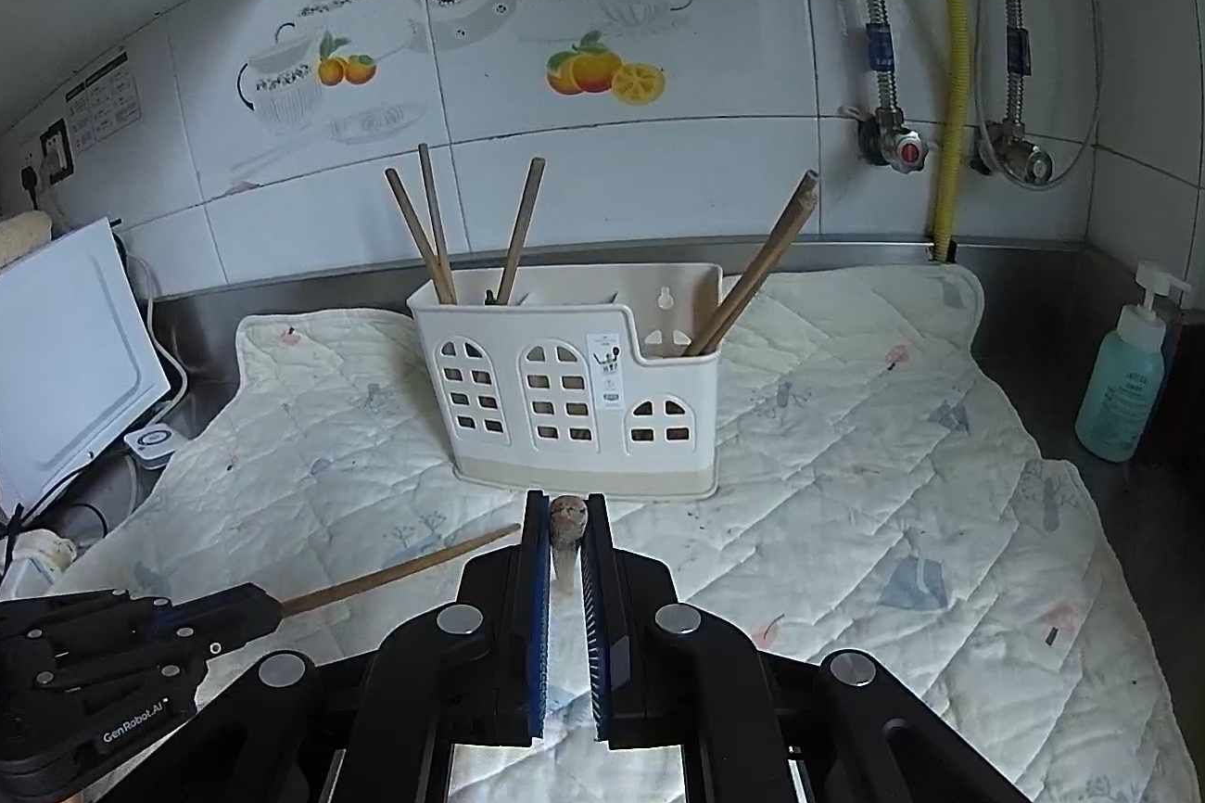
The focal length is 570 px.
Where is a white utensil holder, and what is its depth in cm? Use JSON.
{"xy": [571, 386], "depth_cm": 34.6}
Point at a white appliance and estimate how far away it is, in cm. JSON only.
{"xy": [77, 386], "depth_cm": 47.5}
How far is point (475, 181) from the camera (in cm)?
50.9
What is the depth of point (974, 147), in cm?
38.9
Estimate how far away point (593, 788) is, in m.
0.205
